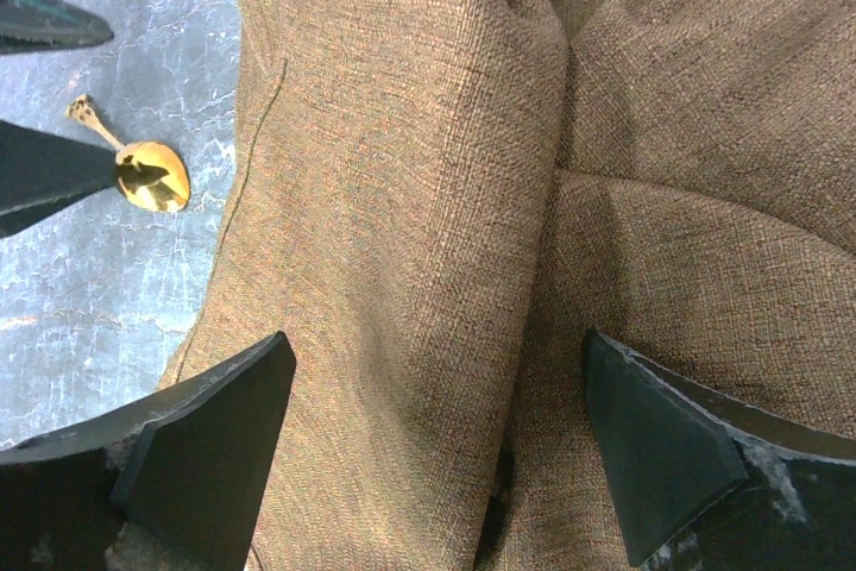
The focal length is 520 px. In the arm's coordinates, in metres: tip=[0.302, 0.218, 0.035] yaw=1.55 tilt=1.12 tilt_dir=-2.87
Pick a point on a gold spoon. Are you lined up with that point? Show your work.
Gold spoon: pixel (151, 173)
Where the gripper would land if lowered vertically: (435, 345)
Gap right in the picture ≈ -0.187 m
Gap up in the picture ≈ 0.095 m
Picture right, in the arm's axes = (cos(yaw), sin(yaw)) = (cos(1.55), sin(1.55)) = (0.021, 1.000)
Picture up, in the arm's axes = (-sin(yaw), cos(yaw)) = (-1.000, 0.021)
Move = gap right × picture right + gap up × picture up = -0.187 × (0.021, 1.000) + 0.095 × (-1.000, 0.021) = (-0.099, -0.185) m
Target = tip + move = (0.302, 0.218) + (-0.099, -0.185) = (0.203, 0.033) m
Distance to move = √((-0.099)² + (-0.185)²) = 0.210 m
Lined up (within 0.02 m)? 0.210 ≥ 0.02, so no
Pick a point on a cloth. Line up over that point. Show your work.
Cloth: pixel (536, 169)
Where the gripper would land if lowered vertically: (435, 345)
Gap right in the picture ≈ 0.039 m
Gap up in the picture ≈ 0.040 m
Picture right, in the arm's axes = (cos(yaw), sin(yaw)) = (cos(1.55), sin(1.55)) = (0.021, 1.000)
Picture up, in the arm's axes = (-sin(yaw), cos(yaw)) = (-1.000, 0.021)
Move = gap right × picture right + gap up × picture up = 0.039 × (0.021, 1.000) + 0.040 × (-1.000, 0.021) = (-0.039, 0.040) m
Target = tip + move = (0.302, 0.218) + (-0.039, 0.040) = (0.263, 0.258) m
Distance to move = √((-0.039)² + 0.040²) = 0.056 m
Lined up before moving (within 0.02 m)? 0.056 ≥ 0.02, so no
